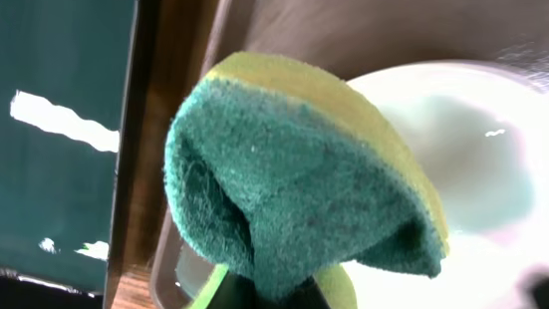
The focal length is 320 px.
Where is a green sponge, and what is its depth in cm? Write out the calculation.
Pixel: (303, 193)
Edge pixels: (282, 58), (315, 271)
Span in pixels = √((315 − 282)² + (271 − 58)²) = 216 px
Physical span ≈ 4.9 cm
Distance from the camera = focal length × physical span / span in pixels = 320 × 4.9 / 216 = 7.3 cm
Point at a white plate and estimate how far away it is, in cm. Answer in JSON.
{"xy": [497, 142], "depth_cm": 15.8}
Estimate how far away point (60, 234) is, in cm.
19.9
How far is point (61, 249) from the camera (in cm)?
20.5
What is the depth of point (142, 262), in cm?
21.3
